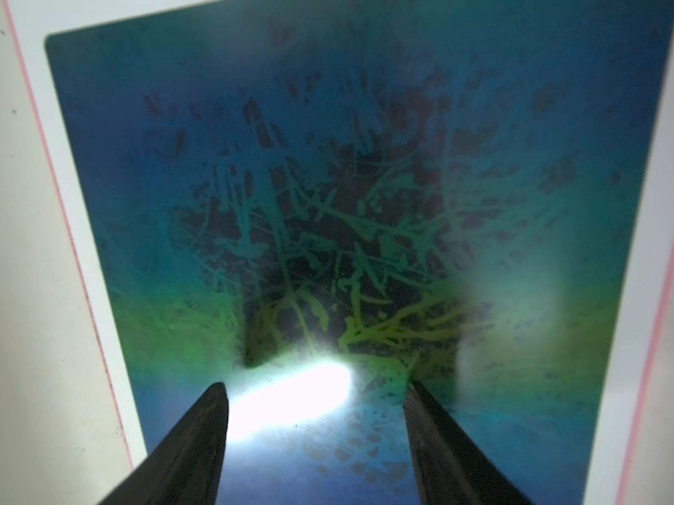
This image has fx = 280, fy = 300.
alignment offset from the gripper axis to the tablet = Right 2 cm, up 6 cm
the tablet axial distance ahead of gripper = 2 cm
